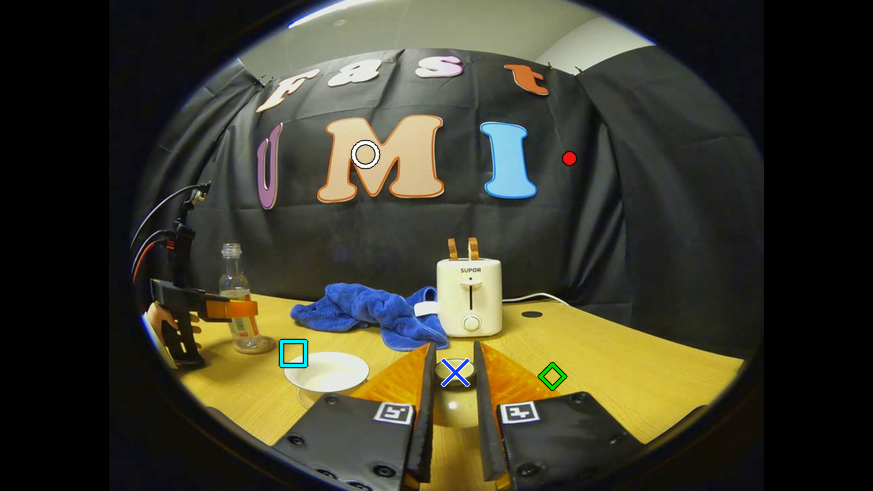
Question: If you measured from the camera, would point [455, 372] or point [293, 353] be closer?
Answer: point [455, 372]

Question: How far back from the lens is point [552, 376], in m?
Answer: 0.219

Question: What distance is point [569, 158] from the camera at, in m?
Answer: 0.596

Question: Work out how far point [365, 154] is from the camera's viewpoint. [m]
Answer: 0.606

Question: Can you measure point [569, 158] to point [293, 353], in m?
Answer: 0.951

